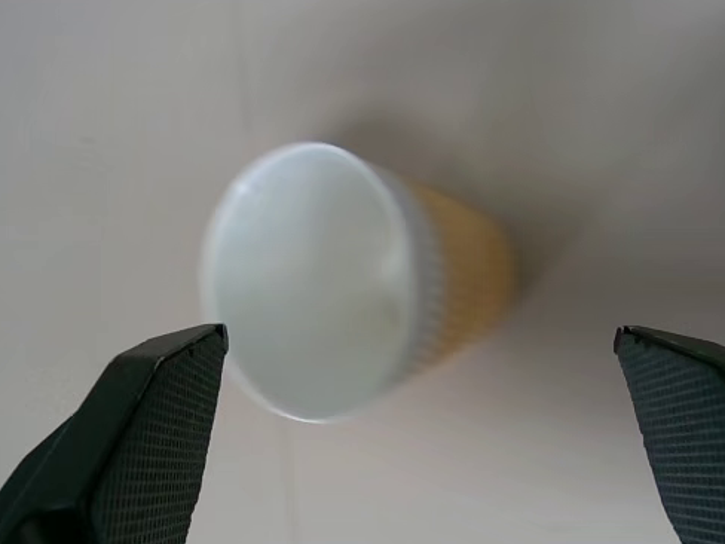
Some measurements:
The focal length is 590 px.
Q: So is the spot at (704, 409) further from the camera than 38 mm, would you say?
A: Yes.
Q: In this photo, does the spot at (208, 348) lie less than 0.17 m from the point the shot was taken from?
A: Yes.
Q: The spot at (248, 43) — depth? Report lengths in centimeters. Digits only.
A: 29.3
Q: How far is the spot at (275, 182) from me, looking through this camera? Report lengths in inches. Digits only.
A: 6.8
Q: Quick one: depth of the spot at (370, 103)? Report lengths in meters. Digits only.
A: 0.250
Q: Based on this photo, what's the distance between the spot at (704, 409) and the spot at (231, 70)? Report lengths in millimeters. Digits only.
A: 278
